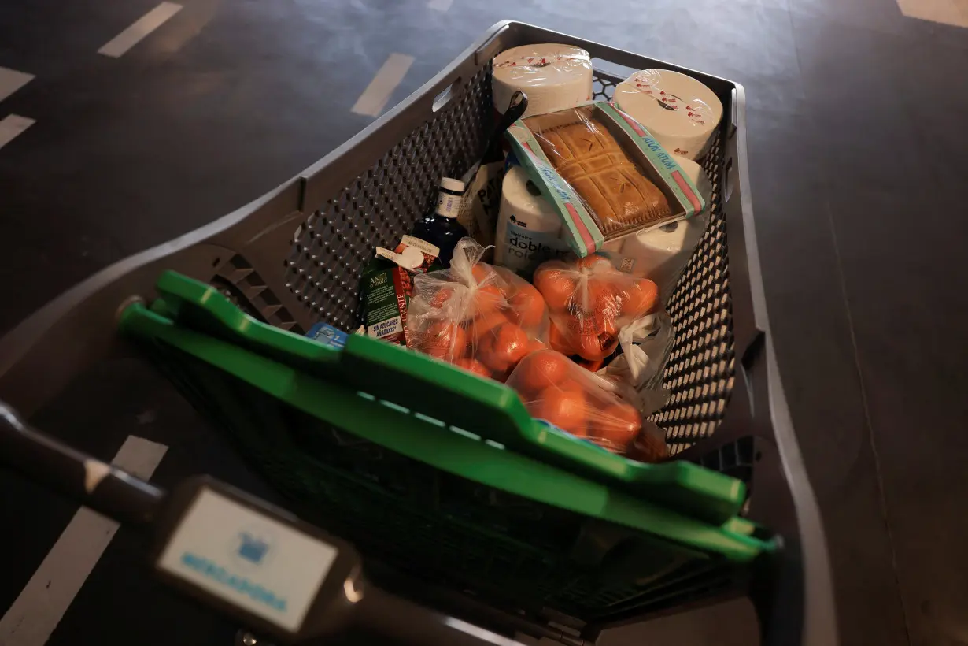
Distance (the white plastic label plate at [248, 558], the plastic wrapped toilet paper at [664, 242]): 705 mm.
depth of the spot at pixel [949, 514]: 1276 mm.
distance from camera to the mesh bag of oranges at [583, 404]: 859 mm.
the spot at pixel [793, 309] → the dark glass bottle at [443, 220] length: 863 mm.
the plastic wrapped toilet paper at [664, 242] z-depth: 982 mm.
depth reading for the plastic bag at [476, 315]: 995 mm.
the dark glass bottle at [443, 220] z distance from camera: 1115 mm.
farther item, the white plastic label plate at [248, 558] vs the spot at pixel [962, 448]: The spot at pixel [962, 448].
